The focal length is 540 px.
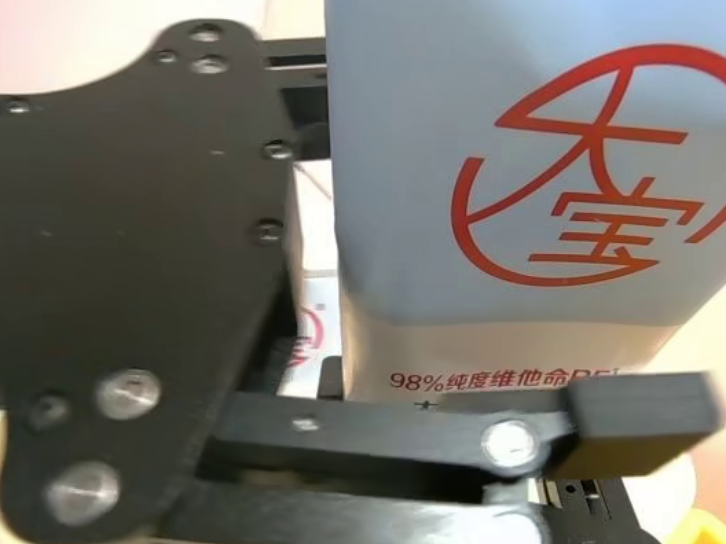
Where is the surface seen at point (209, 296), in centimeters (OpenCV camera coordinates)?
(-1.8, 0.3, 6.5)

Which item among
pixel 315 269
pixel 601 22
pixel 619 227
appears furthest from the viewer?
pixel 315 269

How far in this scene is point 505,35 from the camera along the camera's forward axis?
0.07 metres

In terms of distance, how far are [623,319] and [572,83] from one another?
0.216 feet

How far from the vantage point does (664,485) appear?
0.32 metres

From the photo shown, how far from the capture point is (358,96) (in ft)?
0.29

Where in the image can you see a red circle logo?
(557,147)

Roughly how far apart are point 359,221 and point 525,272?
3.7 cm

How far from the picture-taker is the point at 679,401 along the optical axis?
0.297 ft

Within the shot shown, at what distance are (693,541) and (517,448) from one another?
0.974 ft

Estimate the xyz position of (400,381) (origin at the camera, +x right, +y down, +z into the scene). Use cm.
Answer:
(1.0, 2.9, 14.2)

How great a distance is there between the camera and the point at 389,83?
0.08 meters

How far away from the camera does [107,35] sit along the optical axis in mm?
566

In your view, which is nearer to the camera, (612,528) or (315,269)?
(612,528)

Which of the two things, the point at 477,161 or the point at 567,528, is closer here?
the point at 477,161

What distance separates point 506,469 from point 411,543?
19 millimetres

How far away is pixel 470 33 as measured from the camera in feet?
0.25

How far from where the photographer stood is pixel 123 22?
56.4 centimetres
